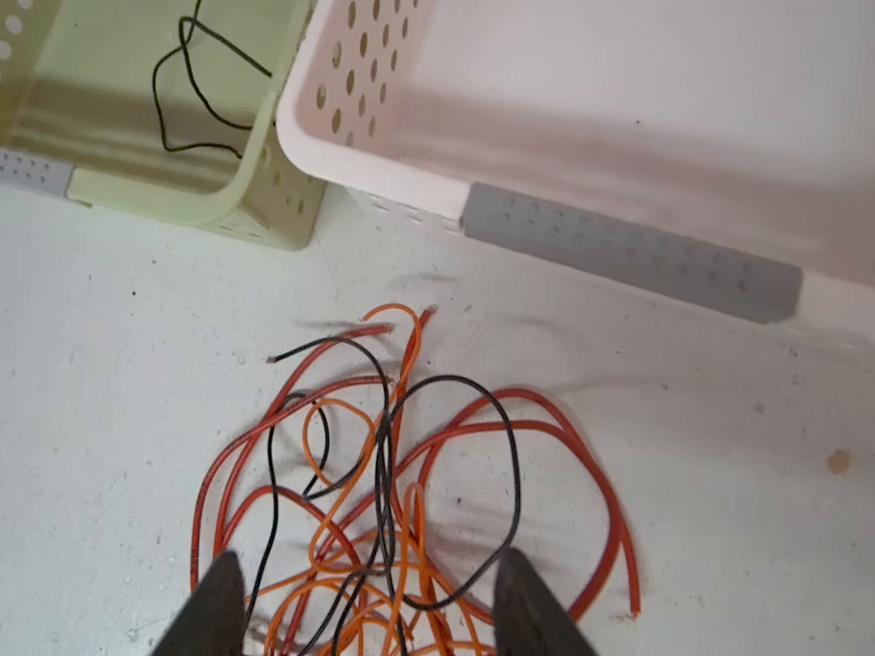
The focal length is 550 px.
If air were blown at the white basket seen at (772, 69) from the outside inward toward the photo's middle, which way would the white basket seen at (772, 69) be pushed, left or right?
Left
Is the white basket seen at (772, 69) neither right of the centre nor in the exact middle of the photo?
No
